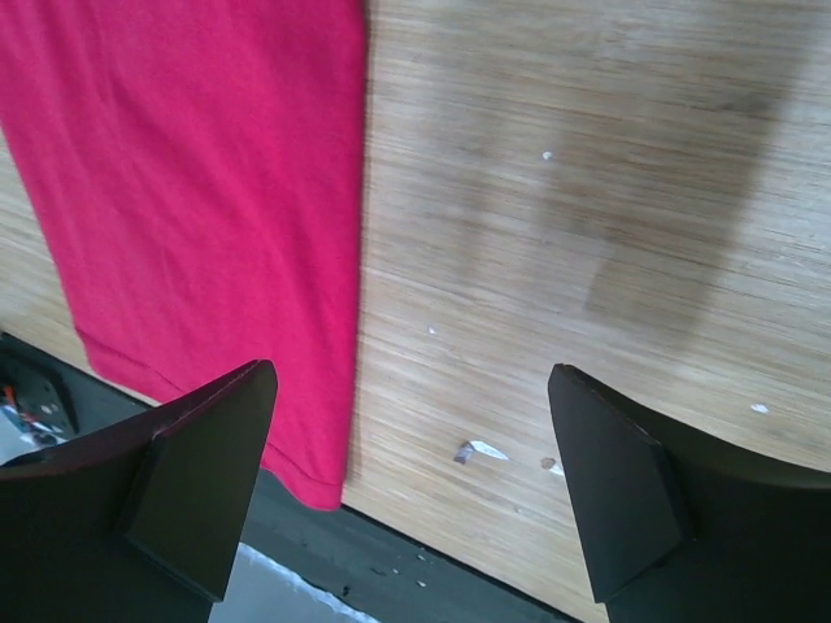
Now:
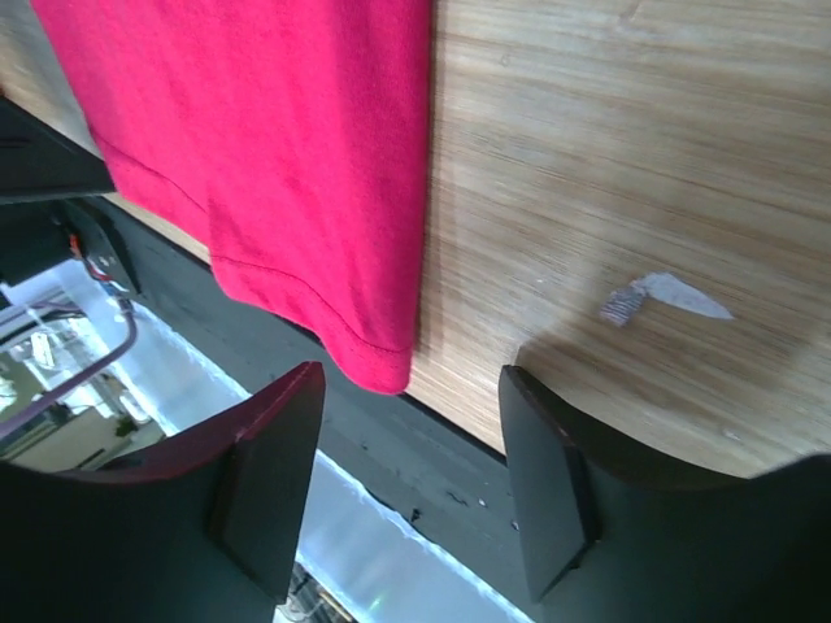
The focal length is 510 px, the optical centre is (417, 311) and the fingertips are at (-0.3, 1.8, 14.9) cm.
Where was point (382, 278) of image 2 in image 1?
[326, 445]
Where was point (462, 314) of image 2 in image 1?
[380, 455]
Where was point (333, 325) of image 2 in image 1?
[289, 468]
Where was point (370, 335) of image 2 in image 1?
[318, 476]
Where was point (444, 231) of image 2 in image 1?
[365, 412]
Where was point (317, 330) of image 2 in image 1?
[275, 471]
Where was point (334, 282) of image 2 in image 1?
[291, 444]
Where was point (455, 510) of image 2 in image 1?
[376, 581]
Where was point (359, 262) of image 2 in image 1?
[311, 435]
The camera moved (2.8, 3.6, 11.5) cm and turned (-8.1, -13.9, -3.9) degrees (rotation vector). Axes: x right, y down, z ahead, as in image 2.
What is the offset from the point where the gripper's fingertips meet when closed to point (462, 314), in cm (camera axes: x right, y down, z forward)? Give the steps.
Match in image 1: (380, 455)
Lens distortion: small
Corrected for the turn = (380, 455) rotated by (8.1, 13.9, 3.9) degrees = (497, 382)
Shift in y = 382 - 314 = 68 px
Pixels from centre = 382 - 311 = 71 px
Depth = (focal length * move down - pixels from centre * move ahead) / shift = (510 * 3.6 - 71 * 11.5) / 68 = (1836 - 816.5) / 68 = 1019.5 / 68 = 15.0 cm
Right of the camera = (x - centre x) * depth / focal length = (462 - 417) * 15.0 / 510 = 1.3 cm
Down from the camera = (y - centre y) * depth / focal length = (314 - 311) * 15.0 / 510 = 0.1 cm
Offset = (right, down, depth) - fingertips = (1.3, 0.1, 15.0) - (-0.3, 1.8, 14.9) = (1.6, -1.7, 0.1) cm
Between the fingers? maybe
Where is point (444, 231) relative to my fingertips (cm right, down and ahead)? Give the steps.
Match in image 1: (365, 412)
Lens distortion: small
Corrected for the turn = (365, 412) rotated by (8.1, 13.9, 3.9) degrees = (485, 339)
Shift in y = 339 - 231 = 108 px
Pixels from centre = 339 - 311 = 28 px
Depth = (focal length * move down - pixels from centre * move ahead) / shift = (510 * 3.6 - 28 * 11.5) / 108 = (1836 - 322) / 108 = 1514 / 108 = 14.0 cm
Right of the camera = (x - centre x) * depth / focal length = (444 - 417) * 14.0 / 510 = 0.7 cm
Down from the camera = (y - centre y) * depth / focal length = (231 - 311) * 14.0 / 510 = -2.2 cm
Offset = (right, down, depth) - fingertips = (0.7, -2.2, 14.0) - (-0.3, 1.8, 14.9) = (1.0, -4.0, -0.9) cm
Between the fingers? no
